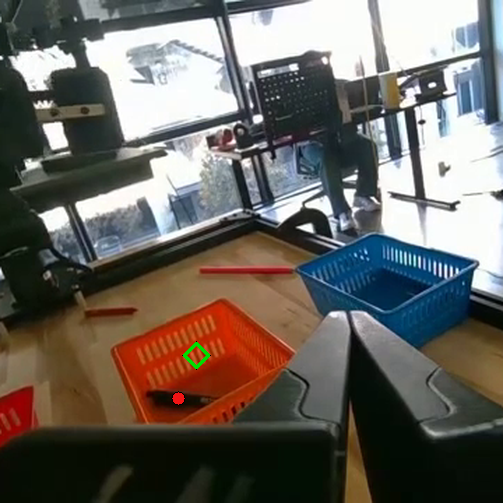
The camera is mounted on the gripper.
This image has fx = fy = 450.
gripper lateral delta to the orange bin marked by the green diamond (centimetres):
left by 12.1
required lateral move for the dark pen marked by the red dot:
left
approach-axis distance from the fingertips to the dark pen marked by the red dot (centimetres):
22.4
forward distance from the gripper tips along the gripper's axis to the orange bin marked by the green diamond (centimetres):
27.5
